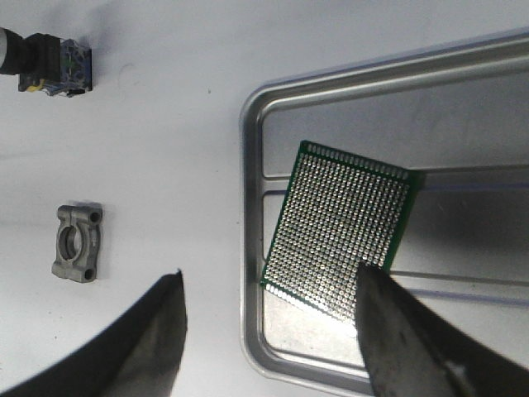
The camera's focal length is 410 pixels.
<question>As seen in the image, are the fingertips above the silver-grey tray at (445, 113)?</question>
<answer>No.</answer>
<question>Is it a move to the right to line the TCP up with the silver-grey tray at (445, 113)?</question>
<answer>yes</answer>
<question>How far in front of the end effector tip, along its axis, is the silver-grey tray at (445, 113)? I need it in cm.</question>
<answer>7.5 cm forward.</answer>
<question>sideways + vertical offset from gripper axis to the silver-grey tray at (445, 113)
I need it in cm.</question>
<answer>7.3 cm right / 4.0 cm up.</answer>
